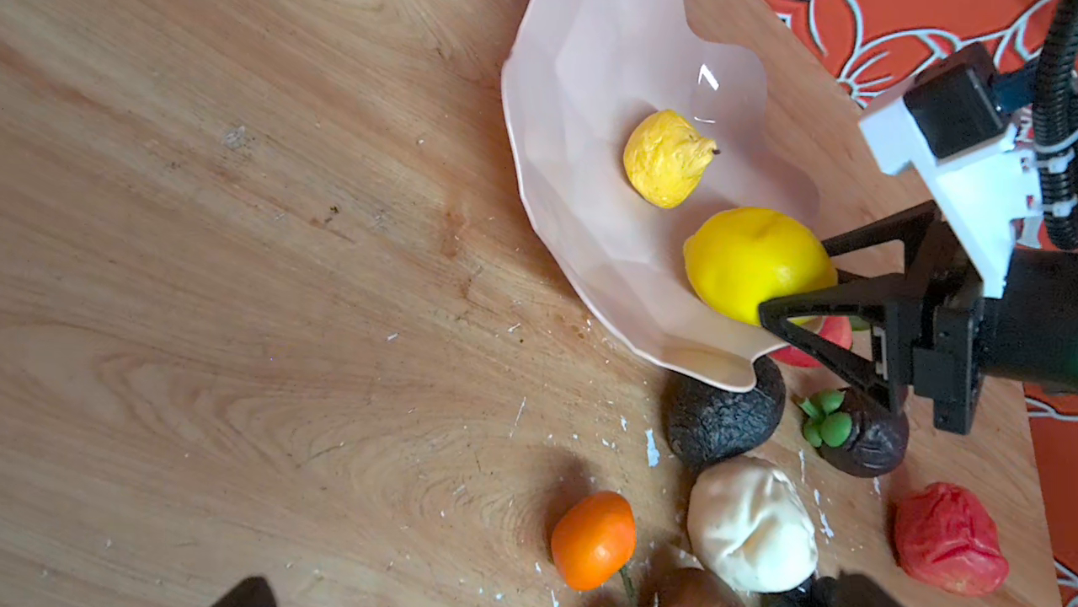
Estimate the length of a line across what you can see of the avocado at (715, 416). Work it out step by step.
Real size ≈ 6.8 cm
Edges: (666, 427), (784, 403)
Apparent size = √((784 − 666)² + (427 − 403)²) = 120 px
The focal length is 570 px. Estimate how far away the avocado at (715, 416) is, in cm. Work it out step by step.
Depth = focal length × real size / apparent size = 570 × 6.8 / 120 = 32.3 cm
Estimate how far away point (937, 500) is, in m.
0.432
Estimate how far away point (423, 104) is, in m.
0.305
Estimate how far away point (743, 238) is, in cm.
32.6
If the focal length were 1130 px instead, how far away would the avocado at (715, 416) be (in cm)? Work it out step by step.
Depth = focal length × real size / apparent size = 1130 × 6.8 / 120 = 64.0 cm
